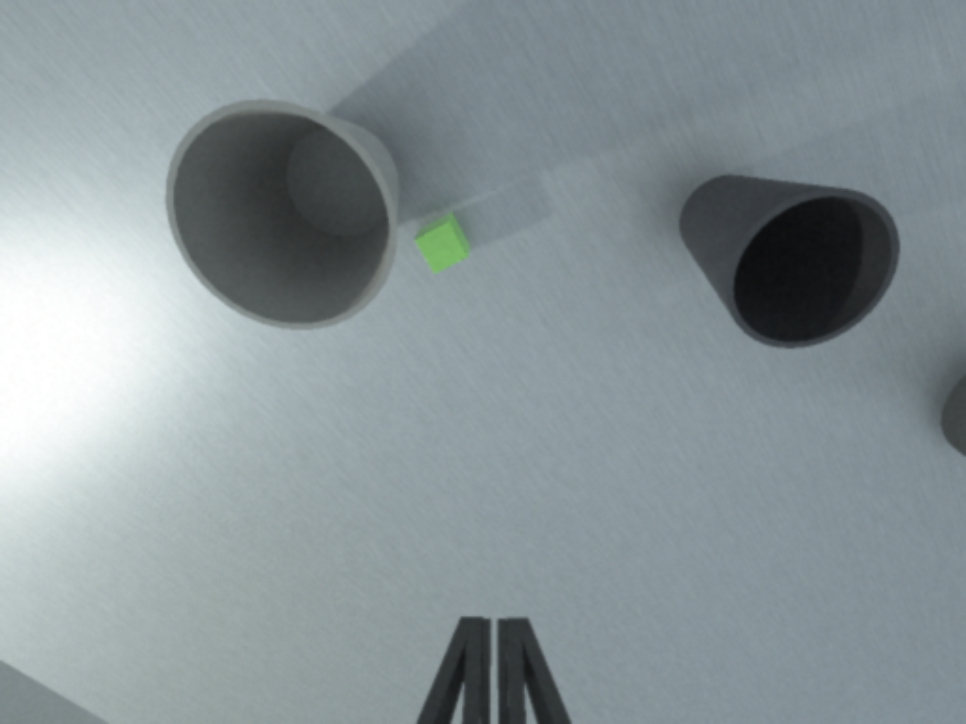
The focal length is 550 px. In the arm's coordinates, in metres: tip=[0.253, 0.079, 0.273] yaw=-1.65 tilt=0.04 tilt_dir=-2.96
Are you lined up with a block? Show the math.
Block: pixel (442, 244)
Where the gripper would land: (491, 244)
Gap right in the picture ≈ -0.026 m
Gap up in the picture ≈ 0.006 m
Picture right, in the arm's axes = (cos(yaw), sin(yaw)) = (cos(-1.65), sin(-1.65)) = (-0.079, -0.997)
Picture up, in the arm's axes = (-sin(yaw), cos(yaw)) = (0.997, -0.079)
Move = gap right * picture right + gap up * picture up = -0.026 * (-0.079, -0.997) + 0.006 * (0.997, -0.079) = (0.008, 0.025) m
New position = tip + move = (0.253, 0.079) + (0.008, 0.025) = (0.261, 0.104) m
Length of the move = sqrt(0.008^2 + 0.025^2) = 0.026 m
Lined up (within 0.02 m)? 0.026 >= 0.02, so no
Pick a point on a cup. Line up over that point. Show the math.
Cup: pixel (283, 212)
Where the gripper would land: (491, 244)
Gap right in the picture ≈ -0.108 m
Gap up in the picture ≈ 0.022 m
Picture right, in the arm's axes = (cos(yaw), sin(yaw)) = (cos(-1.65), sin(-1.65)) = (-0.079, -0.997)
Picture up, in the arm's axes = (-sin(yaw), cos(yaw)) = (0.997, -0.079)
Move = gap right * picture right + gap up * picture up = -0.108 * (-0.079, -0.997) + 0.022 * (0.997, -0.079) = (0.030, 0.106) m
New position = tip + move = (0.253, 0.079) + (0.030, 0.106) = (0.283, 0.185) m
Length of the move = sqrt(0.030^2 + 0.106^2) = 0.110 m
Lined up already (within 0.02 m)? 0.110 >= 0.02, so no
